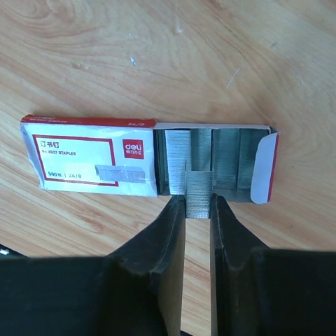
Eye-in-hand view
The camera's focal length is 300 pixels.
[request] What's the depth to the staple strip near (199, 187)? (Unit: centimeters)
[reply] approx. 14.5 cm
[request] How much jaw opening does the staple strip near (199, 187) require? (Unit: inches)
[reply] approx. 0.5 in
